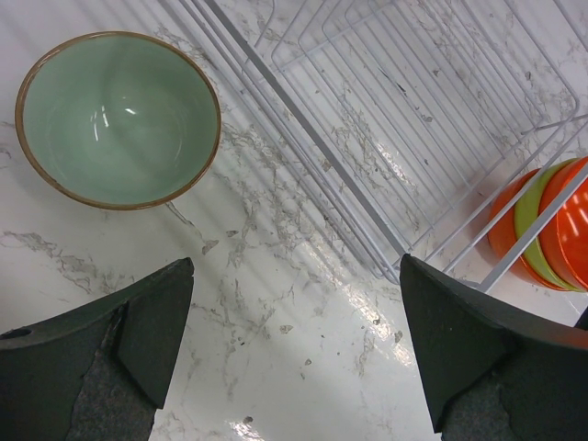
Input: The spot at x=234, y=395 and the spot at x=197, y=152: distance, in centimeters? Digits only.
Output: 18.6
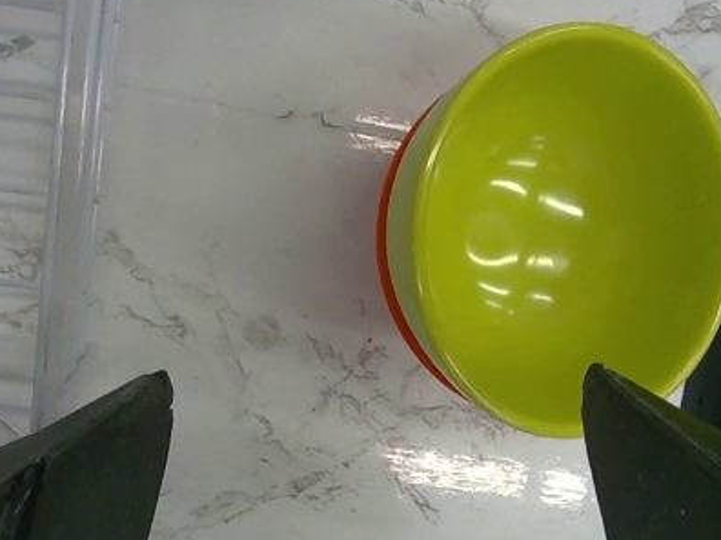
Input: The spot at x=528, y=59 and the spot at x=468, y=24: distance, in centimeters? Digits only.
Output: 9.3
